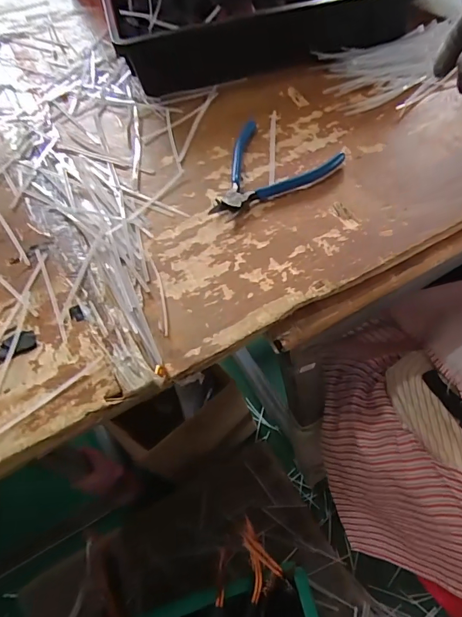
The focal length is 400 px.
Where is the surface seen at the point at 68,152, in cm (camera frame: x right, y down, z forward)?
(-16.7, -16.0, 54.3)

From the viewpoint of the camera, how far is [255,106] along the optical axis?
0.536 m

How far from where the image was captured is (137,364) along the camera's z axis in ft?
1.102

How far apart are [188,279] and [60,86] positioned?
0.368 meters

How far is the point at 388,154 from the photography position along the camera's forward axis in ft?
1.468

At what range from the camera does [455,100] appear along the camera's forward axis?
476 millimetres

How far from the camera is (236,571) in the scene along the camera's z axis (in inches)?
27.13

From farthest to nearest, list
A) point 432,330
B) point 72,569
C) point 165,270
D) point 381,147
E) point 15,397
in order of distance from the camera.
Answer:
1. point 72,569
2. point 432,330
3. point 381,147
4. point 165,270
5. point 15,397

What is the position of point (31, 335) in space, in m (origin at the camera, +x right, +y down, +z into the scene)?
(-0.159, 0.032, 0.381)

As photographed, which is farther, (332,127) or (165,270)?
(332,127)

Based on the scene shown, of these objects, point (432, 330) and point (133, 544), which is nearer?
point (432, 330)

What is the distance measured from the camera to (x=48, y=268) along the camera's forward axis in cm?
42.5

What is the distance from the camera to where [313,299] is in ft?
1.177

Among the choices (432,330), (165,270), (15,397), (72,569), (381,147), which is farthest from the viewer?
(72,569)

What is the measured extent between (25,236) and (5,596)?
89.3 cm

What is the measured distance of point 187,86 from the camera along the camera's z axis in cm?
57.0

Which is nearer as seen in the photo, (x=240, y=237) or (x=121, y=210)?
(x=240, y=237)

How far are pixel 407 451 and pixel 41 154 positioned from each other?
52.3 cm

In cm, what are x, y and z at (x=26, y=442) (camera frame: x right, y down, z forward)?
(-14.3, 10.4, 31.6)

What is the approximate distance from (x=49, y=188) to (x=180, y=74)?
204 millimetres

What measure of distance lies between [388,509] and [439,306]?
280mm

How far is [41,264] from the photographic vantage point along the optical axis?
0.429m

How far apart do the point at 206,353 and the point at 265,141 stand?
0.910ft
